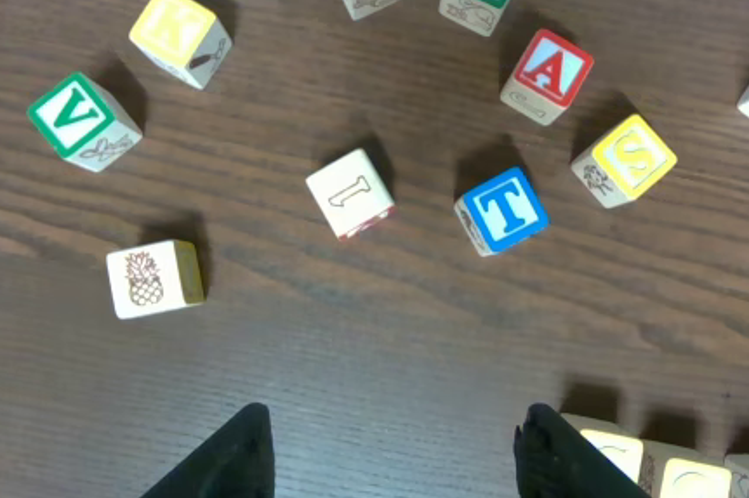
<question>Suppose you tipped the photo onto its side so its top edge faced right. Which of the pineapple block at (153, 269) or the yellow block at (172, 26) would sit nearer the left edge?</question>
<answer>the pineapple block</answer>
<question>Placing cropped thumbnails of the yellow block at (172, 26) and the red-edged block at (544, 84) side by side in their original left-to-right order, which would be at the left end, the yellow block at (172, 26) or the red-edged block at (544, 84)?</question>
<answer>the yellow block</answer>
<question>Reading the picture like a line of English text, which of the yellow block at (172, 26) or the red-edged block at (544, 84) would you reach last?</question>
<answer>the red-edged block</answer>
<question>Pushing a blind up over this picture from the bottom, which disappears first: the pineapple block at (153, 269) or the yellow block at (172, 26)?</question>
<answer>the pineapple block</answer>
